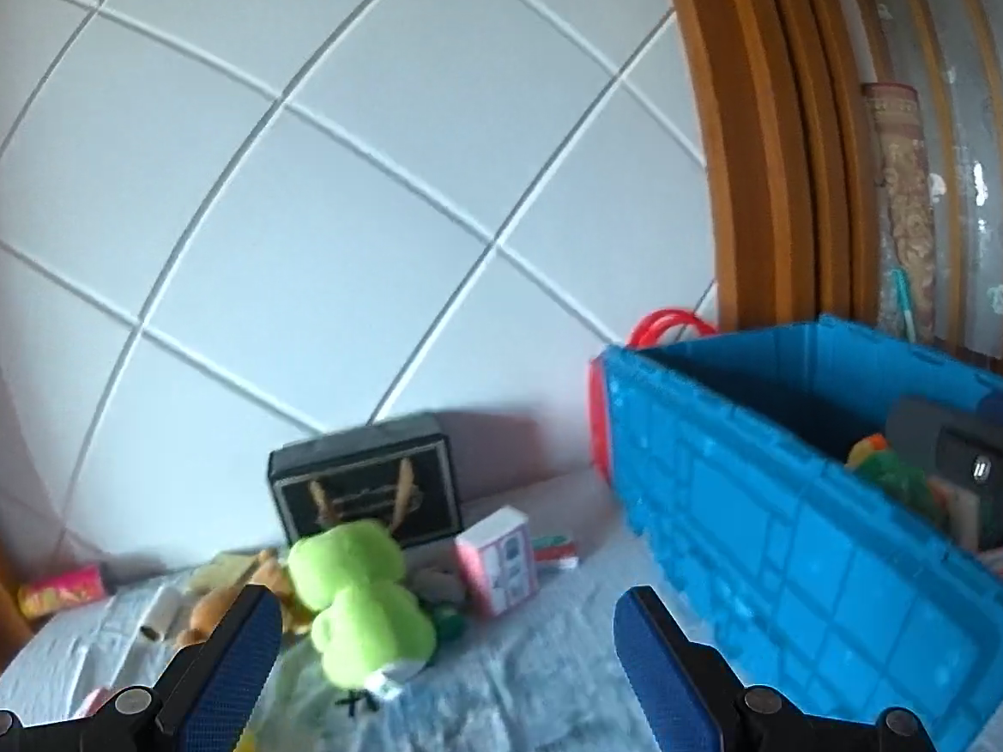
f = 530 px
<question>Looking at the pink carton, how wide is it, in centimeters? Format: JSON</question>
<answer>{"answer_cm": 9.2}</answer>
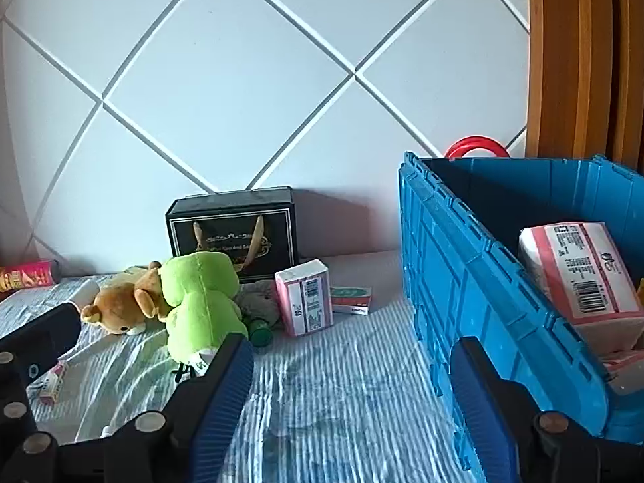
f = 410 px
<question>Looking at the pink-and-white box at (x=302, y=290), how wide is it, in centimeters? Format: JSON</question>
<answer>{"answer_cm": 9.1}</answer>
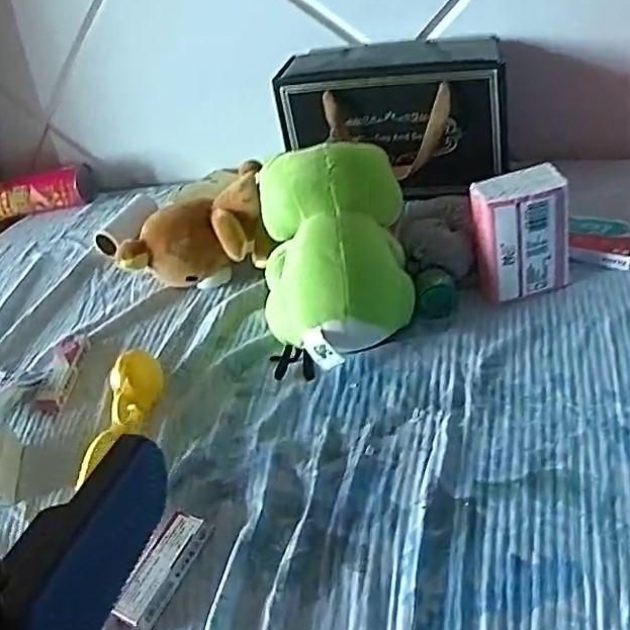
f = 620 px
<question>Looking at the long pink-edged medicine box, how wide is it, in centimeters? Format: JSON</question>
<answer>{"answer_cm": 9.0}</answer>
